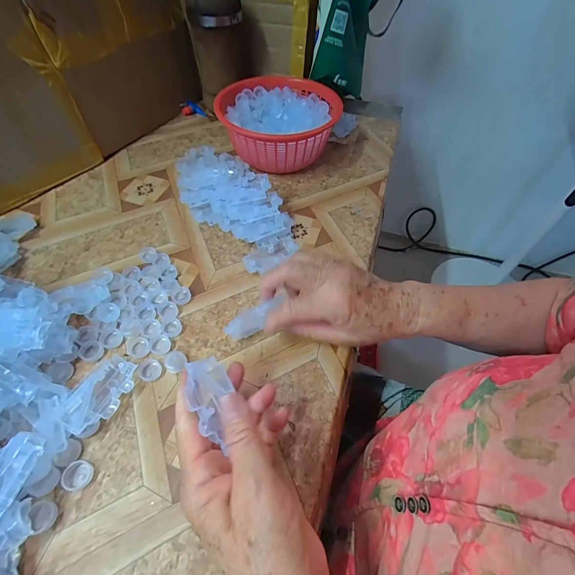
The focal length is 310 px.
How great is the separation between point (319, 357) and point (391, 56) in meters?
0.939

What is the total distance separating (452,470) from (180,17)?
0.744m

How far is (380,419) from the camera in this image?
39.1 centimetres

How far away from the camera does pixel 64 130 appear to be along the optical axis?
443mm

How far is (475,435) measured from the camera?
0.222 meters

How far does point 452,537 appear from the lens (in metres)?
0.199

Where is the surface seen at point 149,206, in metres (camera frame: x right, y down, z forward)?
(-0.198, -0.116, 0.447)

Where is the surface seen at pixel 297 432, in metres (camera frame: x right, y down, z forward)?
(0.009, 0.128, 0.276)

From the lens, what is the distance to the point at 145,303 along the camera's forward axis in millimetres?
346

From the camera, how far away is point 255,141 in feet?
1.450

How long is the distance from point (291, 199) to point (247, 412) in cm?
34.4

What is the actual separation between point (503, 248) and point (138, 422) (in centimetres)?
160.7

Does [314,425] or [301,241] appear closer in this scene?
[314,425]

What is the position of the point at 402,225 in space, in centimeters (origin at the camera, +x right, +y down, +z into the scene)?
(60.8, -32.7, 164.9)

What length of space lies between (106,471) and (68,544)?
48 millimetres

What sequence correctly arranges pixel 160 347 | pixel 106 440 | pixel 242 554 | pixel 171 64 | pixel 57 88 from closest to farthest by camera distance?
pixel 242 554 → pixel 106 440 → pixel 160 347 → pixel 57 88 → pixel 171 64

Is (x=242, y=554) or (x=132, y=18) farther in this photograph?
(x=132, y=18)

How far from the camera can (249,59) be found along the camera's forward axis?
0.585 meters

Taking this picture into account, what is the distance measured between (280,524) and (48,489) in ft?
0.666

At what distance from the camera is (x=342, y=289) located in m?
0.267

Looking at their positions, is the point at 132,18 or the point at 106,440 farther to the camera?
the point at 132,18

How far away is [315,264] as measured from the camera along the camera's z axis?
281 mm

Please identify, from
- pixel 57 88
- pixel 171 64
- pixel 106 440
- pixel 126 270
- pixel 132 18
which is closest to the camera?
pixel 106 440
